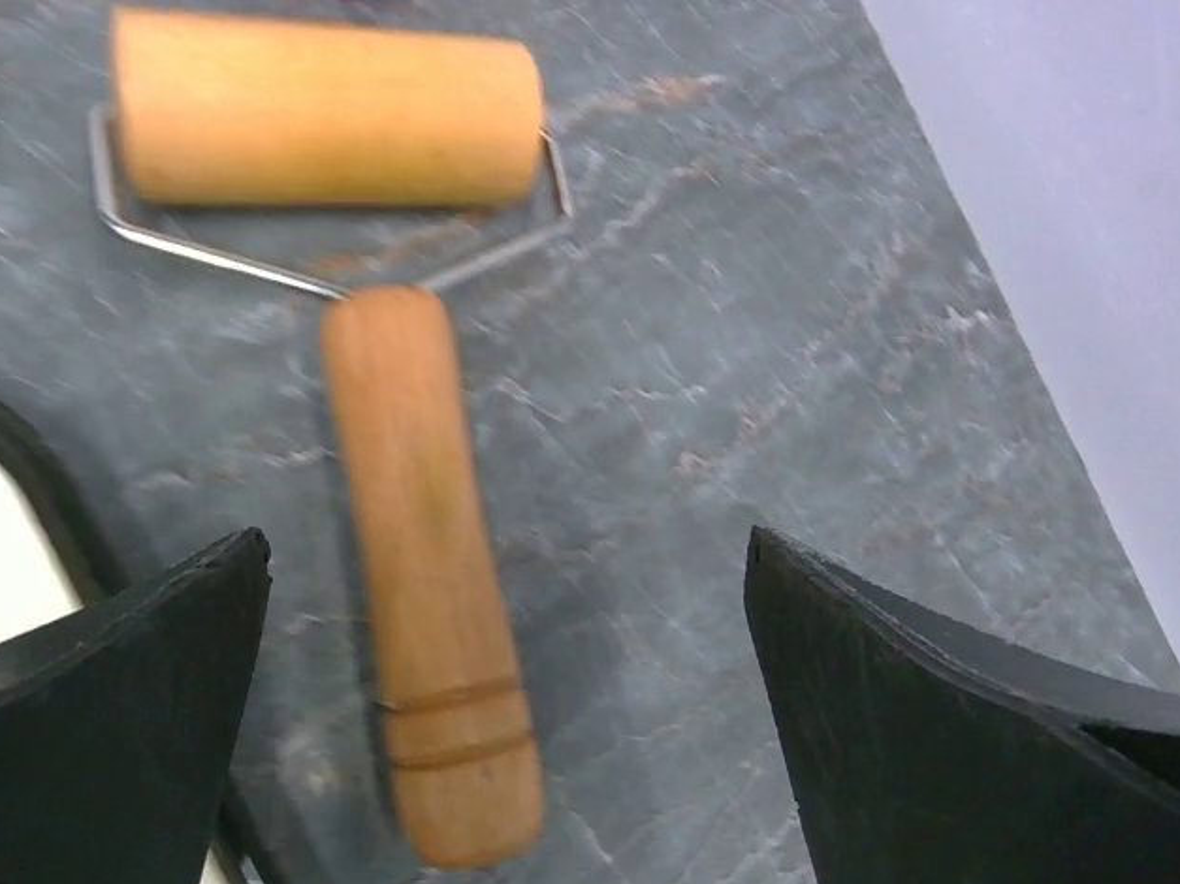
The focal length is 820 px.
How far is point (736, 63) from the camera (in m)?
0.280
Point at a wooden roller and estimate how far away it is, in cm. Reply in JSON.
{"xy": [279, 111], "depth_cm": 17.3}
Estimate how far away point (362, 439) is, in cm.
16.3
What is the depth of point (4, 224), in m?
0.181
